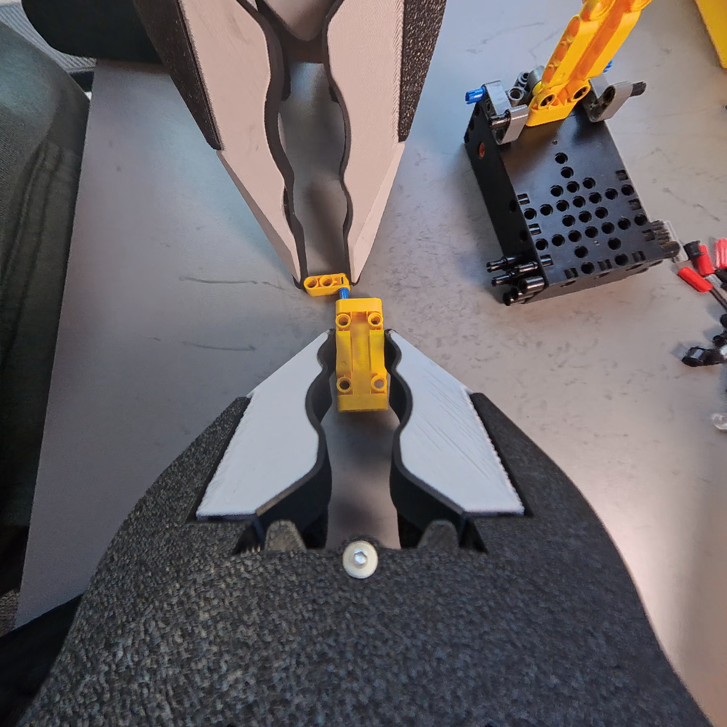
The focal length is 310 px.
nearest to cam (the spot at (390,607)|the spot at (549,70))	the spot at (390,607)
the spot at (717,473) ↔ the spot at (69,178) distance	38 centimetres
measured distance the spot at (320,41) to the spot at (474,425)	17 centimetres
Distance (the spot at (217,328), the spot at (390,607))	15 centimetres
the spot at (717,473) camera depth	14 centimetres
